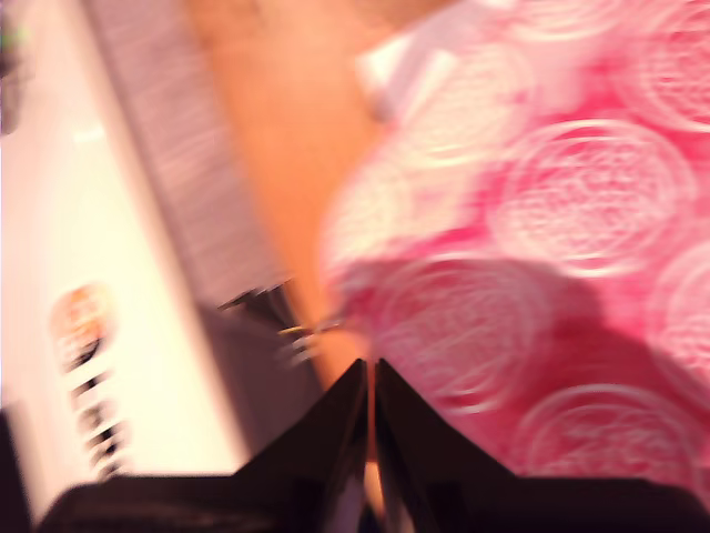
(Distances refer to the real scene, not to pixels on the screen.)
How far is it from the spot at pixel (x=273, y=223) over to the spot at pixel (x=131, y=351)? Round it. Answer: 11 cm
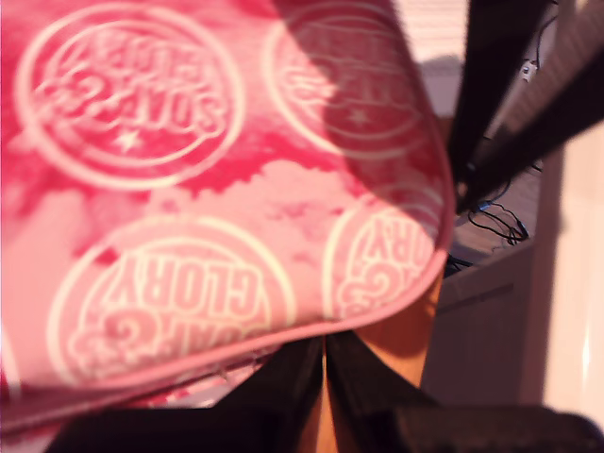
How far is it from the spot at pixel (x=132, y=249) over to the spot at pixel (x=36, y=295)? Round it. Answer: 2 cm
